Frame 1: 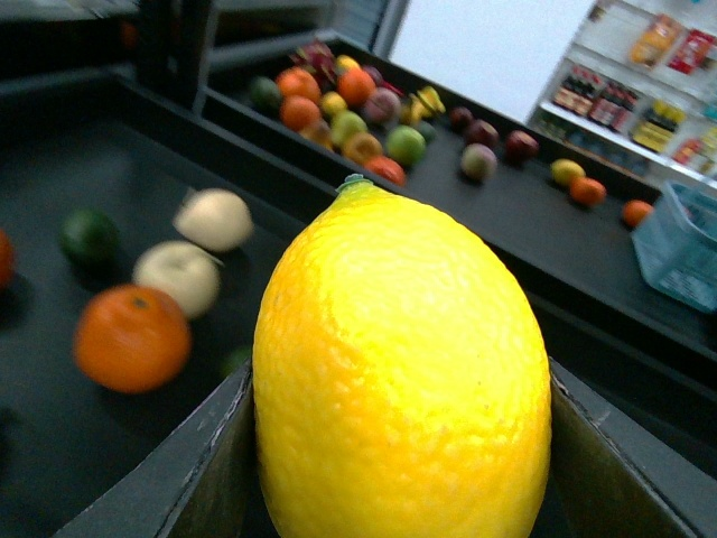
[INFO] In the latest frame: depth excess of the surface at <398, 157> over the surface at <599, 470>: 92.1 cm
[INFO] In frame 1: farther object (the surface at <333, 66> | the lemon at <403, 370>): The surface at <333, 66>
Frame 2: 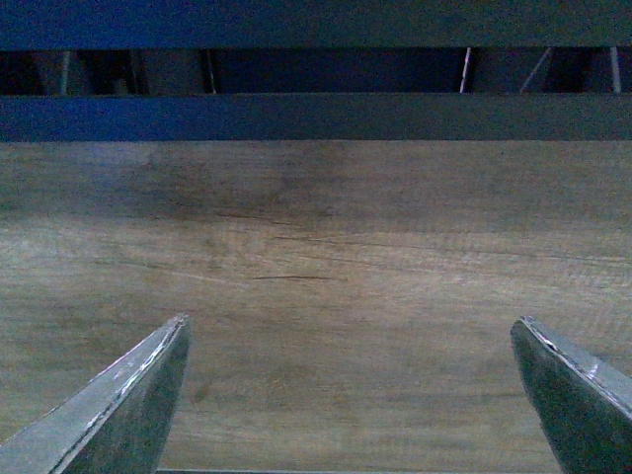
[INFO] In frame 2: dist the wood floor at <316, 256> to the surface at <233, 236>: 6.1 cm
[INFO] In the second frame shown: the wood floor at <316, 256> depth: 28.6 cm
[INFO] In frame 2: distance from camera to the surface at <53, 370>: 35.4 cm
